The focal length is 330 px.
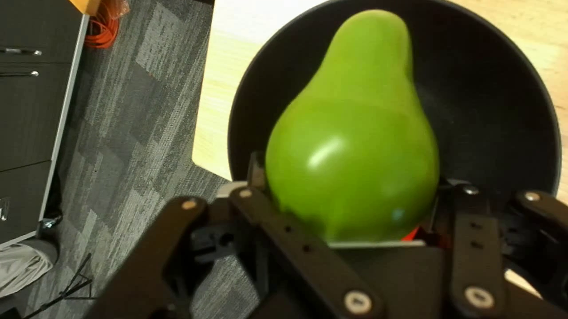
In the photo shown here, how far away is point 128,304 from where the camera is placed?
0.236 feet

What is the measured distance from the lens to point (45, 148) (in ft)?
4.975

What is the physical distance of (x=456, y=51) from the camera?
0.173m

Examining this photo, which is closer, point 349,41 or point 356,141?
point 356,141

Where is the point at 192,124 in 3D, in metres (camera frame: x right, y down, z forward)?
(-0.372, -0.149, 1.306)

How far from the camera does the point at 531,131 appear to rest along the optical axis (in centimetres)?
15.3

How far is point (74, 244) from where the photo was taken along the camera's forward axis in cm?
190.9

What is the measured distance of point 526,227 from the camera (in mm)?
108

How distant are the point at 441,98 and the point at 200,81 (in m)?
1.158

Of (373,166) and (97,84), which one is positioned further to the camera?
(97,84)

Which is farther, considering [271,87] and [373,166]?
[271,87]

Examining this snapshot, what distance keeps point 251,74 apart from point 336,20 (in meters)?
0.059

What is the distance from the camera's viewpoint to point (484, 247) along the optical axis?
0.270ft

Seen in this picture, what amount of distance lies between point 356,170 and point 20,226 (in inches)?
82.13

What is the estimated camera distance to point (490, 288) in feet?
0.229

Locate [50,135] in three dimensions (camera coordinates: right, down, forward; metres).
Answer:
(-1.079, -0.120, 1.498)

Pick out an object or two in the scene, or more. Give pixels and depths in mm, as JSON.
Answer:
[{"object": "pear", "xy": [353, 146], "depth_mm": 106}]
